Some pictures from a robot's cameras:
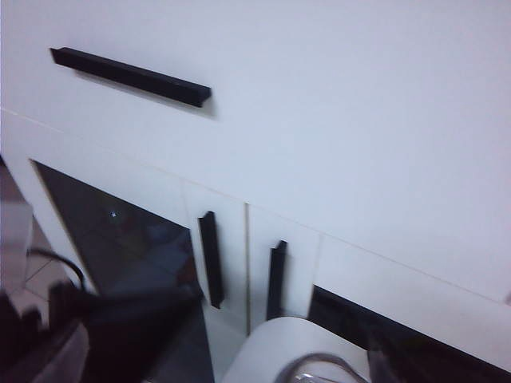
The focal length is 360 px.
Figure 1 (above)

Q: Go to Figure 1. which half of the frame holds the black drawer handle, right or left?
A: Left.
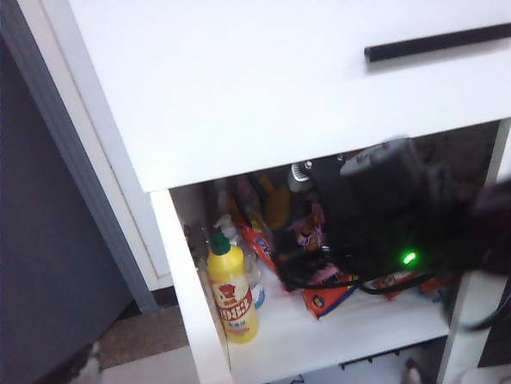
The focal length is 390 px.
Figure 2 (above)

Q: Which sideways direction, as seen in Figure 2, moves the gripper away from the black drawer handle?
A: Left.
